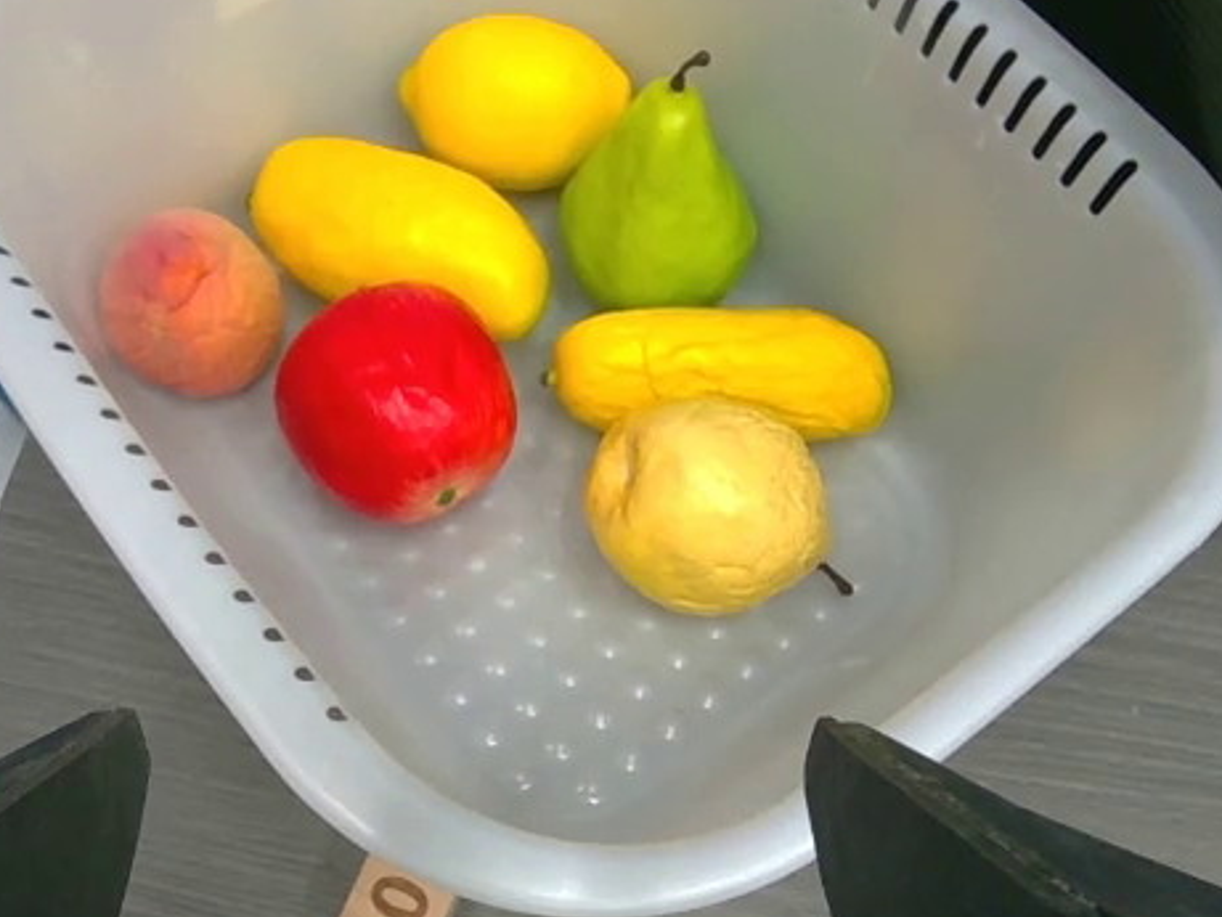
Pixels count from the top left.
Prompt: With the yellow fruit at column 372, row 218 as the goal, is the required motion of the green pear to the left or to the right in the image?
Response: Left

Prompt: Is the width of the green pear shorter than 0.1 m? True or false?
Response: True

